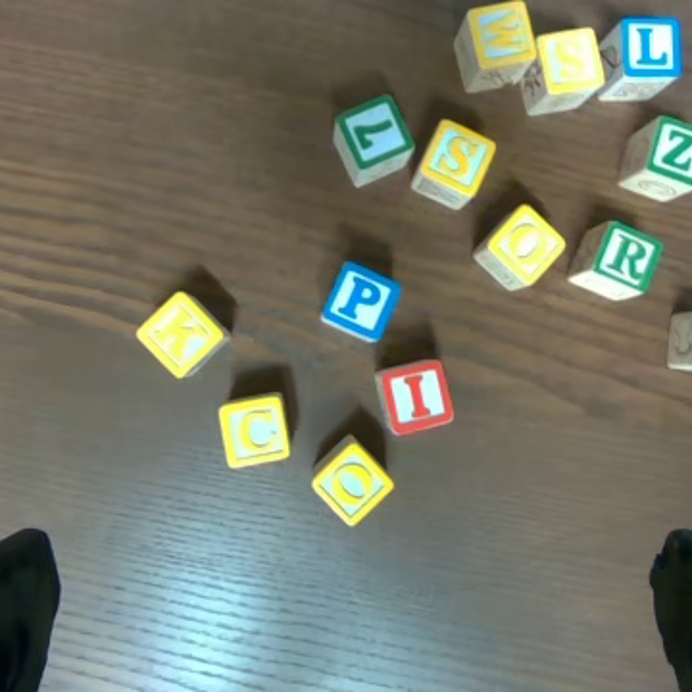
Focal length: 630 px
Which direction, right or left, in the camera's frame, would you tell someone to slide the gripper so it sits level with the yellow block @ (x=250, y=416) side to side?
Options: left | right
-> left
To grab the yellow block @ (x=250, y=416), should the gripper head left or right in the camera's view?
Options: right | left
-> left
